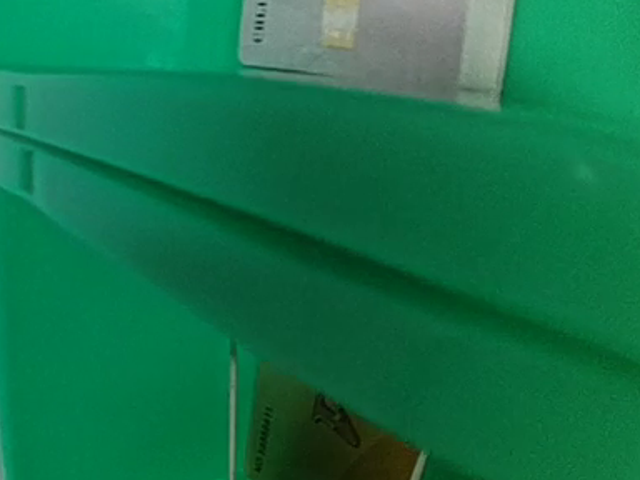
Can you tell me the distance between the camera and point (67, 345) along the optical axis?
0.375 ft

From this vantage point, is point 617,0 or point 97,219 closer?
point 97,219

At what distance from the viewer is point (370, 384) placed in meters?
0.039

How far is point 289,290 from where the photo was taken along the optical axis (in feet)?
0.140

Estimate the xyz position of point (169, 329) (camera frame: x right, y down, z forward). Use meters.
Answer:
(-0.036, 0.022, 0.133)

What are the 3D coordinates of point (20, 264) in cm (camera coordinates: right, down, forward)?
(-5.9, 0.5, 10.2)

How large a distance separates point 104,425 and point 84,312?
3.1 cm

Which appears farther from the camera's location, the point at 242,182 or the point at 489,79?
the point at 489,79

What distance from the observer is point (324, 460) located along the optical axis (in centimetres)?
14.2

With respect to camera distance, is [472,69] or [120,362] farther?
[120,362]

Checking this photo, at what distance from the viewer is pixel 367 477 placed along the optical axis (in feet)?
0.438

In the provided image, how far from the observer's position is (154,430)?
0.452 feet

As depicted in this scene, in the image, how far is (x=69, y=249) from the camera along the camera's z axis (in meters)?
0.109

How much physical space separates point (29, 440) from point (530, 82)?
130 millimetres

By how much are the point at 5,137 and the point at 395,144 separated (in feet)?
0.240

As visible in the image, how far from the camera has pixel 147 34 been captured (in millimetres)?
107

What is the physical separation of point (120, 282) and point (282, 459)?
70 millimetres

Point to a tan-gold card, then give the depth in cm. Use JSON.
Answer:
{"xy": [340, 470], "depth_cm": 13.9}

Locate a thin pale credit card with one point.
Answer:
[234, 412]
